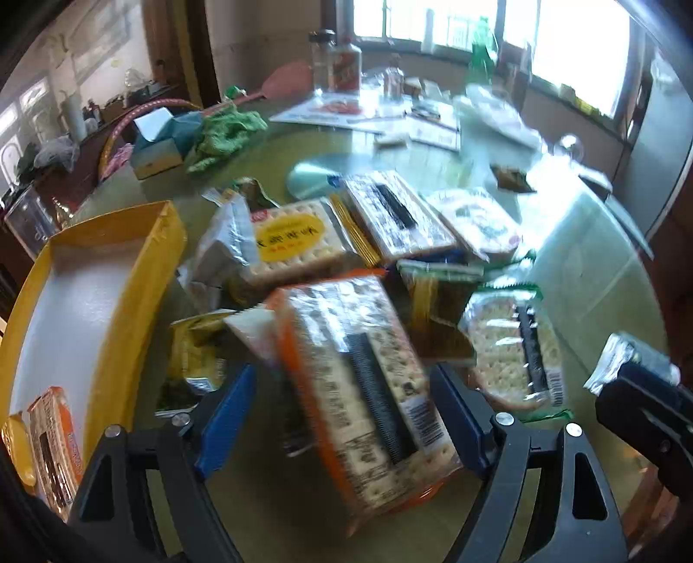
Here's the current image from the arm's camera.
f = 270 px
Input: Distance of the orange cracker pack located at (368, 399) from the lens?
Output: 10.2 centimeters.
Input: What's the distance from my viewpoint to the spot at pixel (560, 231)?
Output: 25.6 centimeters.
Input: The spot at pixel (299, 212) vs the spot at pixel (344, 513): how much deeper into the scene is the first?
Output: 7.3 centimeters.
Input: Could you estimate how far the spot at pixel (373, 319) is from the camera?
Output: 11.8 centimeters.
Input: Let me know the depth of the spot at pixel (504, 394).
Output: 11.6 centimeters.
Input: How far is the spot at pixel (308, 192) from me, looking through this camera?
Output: 24.6 centimeters.
